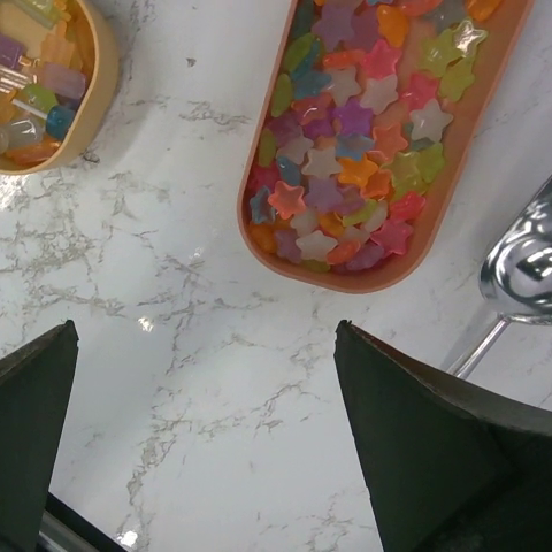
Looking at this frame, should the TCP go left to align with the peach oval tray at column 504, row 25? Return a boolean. False
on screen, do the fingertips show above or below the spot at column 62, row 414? Above.
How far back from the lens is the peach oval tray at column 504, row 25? 20.8 centimetres.
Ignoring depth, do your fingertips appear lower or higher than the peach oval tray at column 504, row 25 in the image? Lower.
